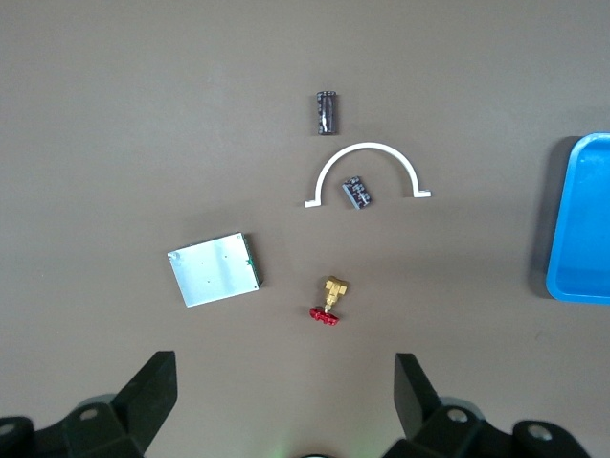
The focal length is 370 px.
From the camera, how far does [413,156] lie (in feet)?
1.939

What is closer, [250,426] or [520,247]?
[520,247]

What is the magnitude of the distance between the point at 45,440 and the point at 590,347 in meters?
0.784

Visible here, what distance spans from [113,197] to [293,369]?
1.430ft

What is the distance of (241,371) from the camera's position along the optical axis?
26.66 inches

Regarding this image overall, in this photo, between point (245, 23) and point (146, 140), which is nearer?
point (245, 23)

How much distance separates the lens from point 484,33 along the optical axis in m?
0.553

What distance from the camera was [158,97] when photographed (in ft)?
1.969

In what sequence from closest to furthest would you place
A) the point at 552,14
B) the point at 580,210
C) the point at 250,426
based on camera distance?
1. the point at 552,14
2. the point at 580,210
3. the point at 250,426

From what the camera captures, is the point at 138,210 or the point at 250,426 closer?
the point at 138,210

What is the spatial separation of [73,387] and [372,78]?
77.9cm

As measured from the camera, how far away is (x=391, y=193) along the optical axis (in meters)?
0.603

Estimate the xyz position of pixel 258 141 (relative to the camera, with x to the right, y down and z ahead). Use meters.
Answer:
(-0.076, -0.142, 0.603)

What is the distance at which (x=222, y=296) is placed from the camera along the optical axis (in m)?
0.612

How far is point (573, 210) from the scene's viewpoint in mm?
587

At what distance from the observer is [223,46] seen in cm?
58.0

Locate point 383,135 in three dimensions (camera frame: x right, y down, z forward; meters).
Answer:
(0.125, -0.148, 0.588)

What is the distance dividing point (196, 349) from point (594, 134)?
28.82 inches

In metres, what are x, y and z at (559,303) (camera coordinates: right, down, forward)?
(0.431, 0.126, 0.617)

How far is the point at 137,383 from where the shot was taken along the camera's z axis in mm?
122

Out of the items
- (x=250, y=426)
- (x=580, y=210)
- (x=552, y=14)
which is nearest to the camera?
(x=552, y=14)

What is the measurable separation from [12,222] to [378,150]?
2.118 feet

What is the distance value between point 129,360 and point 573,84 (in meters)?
0.878
